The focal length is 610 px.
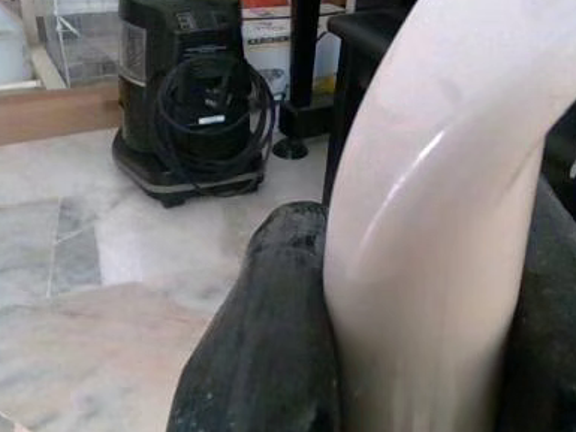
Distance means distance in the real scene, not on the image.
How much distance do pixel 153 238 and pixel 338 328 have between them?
1151mm

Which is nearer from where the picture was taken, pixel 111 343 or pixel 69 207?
pixel 111 343

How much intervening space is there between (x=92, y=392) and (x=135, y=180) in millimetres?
488

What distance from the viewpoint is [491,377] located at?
0.07m

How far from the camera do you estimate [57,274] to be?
3.560ft

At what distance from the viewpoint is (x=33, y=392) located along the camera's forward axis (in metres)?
0.89

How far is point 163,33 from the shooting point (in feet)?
3.63

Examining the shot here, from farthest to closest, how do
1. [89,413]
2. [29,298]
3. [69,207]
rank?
[69,207]
[29,298]
[89,413]

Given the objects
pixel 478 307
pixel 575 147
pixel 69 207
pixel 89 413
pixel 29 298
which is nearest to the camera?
pixel 478 307

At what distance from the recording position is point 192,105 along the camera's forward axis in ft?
3.75

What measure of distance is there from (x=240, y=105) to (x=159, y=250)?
322 mm

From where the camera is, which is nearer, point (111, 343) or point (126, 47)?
point (111, 343)

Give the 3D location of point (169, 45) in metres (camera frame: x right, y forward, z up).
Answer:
(-0.209, 1.104, 0.309)

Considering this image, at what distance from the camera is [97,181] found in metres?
1.33

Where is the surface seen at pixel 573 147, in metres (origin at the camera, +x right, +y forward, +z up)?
(0.322, 0.649, 0.079)

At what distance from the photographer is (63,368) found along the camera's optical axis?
92.8 centimetres

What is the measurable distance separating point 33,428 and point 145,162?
0.56 m

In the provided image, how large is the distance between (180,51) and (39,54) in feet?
2.39

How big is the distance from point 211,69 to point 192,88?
5.1 cm

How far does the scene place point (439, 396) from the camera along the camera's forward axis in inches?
2.55

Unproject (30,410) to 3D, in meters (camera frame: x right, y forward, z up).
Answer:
(-0.364, 0.871, -0.276)

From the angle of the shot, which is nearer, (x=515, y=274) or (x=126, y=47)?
(x=515, y=274)

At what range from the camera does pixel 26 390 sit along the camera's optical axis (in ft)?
2.93
